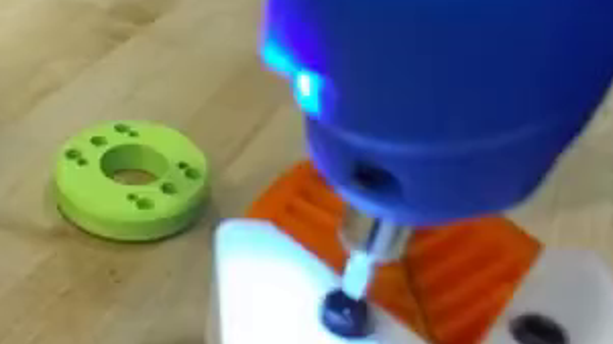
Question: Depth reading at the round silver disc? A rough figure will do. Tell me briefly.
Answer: There isn't a round silver disc in this view.

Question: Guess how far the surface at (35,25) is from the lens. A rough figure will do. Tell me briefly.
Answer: About 55 cm.

